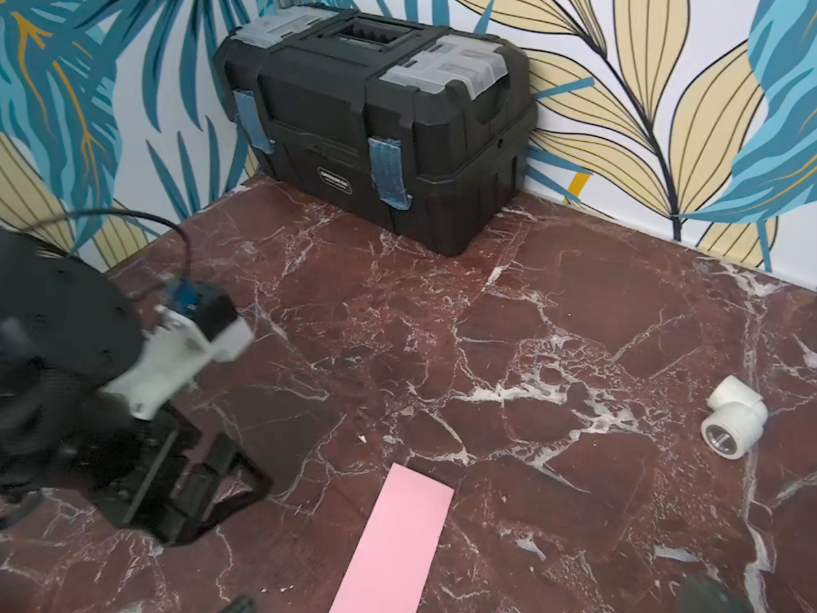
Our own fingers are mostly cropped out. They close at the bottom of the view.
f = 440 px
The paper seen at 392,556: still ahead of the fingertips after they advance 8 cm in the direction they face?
yep
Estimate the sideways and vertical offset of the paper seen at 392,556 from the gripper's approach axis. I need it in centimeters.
left by 6.8 cm, then down by 21.6 cm
